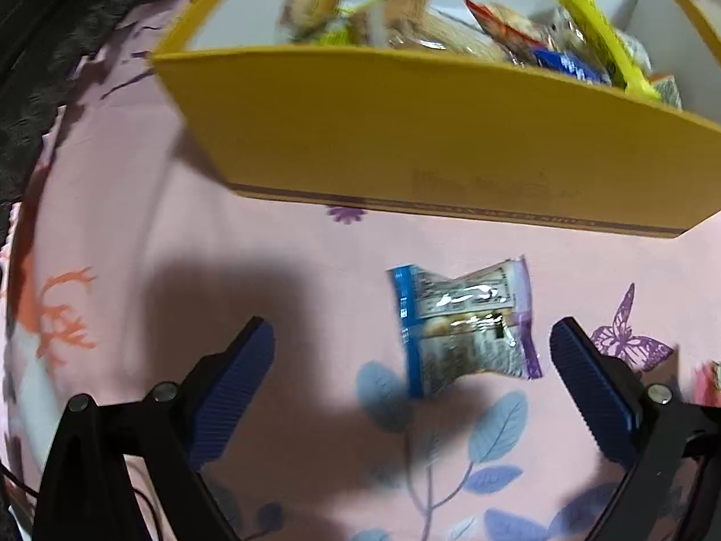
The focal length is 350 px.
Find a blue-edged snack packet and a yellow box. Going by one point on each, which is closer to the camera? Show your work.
Blue-edged snack packet: at (463, 325), depth: about 17.3 cm
Yellow box: at (336, 125), depth: about 14.1 cm
Compare the depths: 14.1 < 17.3
Closer: yellow box
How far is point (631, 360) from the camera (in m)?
0.182
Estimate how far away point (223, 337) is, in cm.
17.8
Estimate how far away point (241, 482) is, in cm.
14.3
